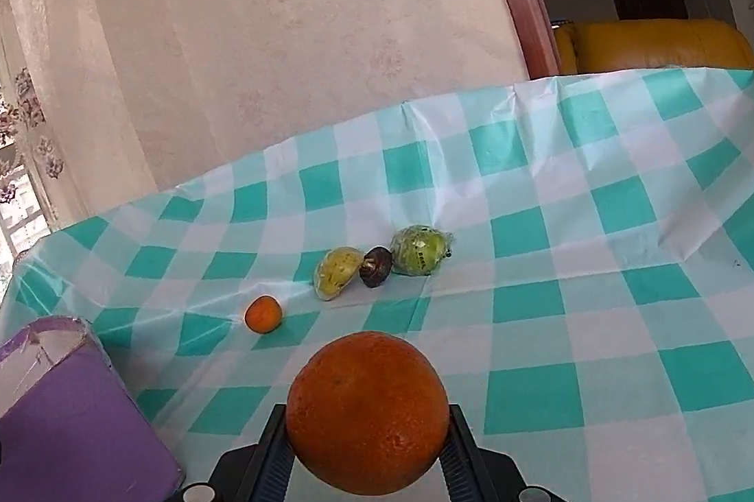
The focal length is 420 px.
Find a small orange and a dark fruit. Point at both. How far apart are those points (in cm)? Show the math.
Small orange: at (266, 314), depth ≈ 41.6 cm
Dark fruit: at (377, 265), depth ≈ 42.6 cm
Difference in the image plane ≈ 12.1 cm
Depth difference = 42.6 - 41.6 = 1.0 cm
Total distance = sqrt(difference in the image plane^2 + depth difference^2) = sqrt(12.1^2 + 1.0^2) = 12.1 cm
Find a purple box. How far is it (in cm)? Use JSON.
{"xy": [72, 432], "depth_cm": 19.2}
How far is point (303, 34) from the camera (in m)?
0.79
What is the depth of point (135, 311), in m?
0.44
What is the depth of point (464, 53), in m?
0.70
